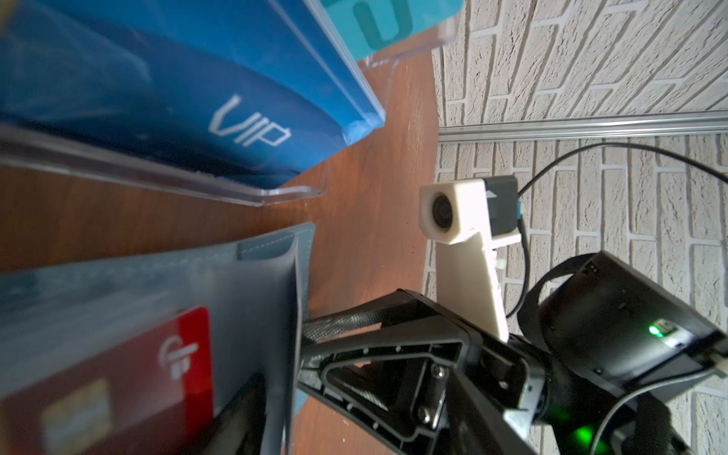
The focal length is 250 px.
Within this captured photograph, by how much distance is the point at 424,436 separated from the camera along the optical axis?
12.3cm

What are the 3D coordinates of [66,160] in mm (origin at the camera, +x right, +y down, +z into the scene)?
(-63, -16, 55)

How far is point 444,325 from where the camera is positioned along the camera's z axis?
130mm

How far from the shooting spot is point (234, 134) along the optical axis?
0.064 meters

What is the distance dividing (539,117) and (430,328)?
0.731 m

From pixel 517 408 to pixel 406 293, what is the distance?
0.079 m

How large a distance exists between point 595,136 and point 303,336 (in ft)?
2.681

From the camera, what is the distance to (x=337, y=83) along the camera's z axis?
6.0cm

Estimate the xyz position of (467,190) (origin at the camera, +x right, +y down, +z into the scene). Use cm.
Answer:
(5.6, -2.2, 12.9)

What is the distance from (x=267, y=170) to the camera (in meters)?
0.085

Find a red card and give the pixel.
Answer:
[157, 366]

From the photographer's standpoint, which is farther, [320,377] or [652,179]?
[652,179]

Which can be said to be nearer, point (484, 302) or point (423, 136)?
point (484, 302)

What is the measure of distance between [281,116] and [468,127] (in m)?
0.760

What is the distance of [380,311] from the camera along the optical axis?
0.150 metres

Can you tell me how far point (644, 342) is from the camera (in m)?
0.133

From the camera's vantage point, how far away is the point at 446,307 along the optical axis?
171 mm
